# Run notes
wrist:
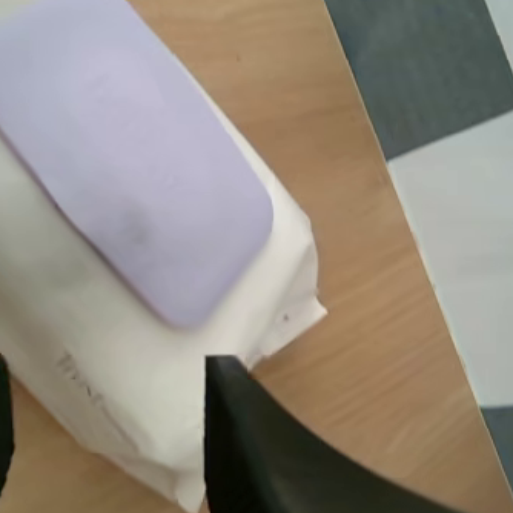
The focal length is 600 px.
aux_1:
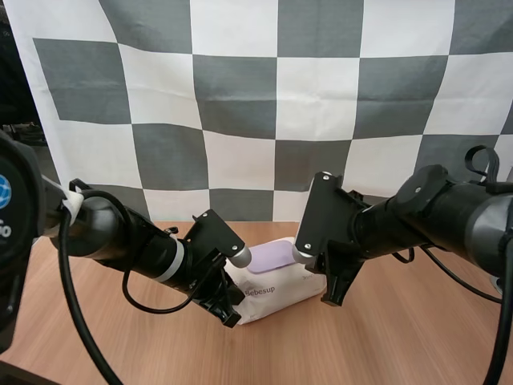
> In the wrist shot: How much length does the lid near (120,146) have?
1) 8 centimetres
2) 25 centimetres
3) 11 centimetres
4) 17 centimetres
3
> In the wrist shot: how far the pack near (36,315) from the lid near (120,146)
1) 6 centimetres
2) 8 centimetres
1
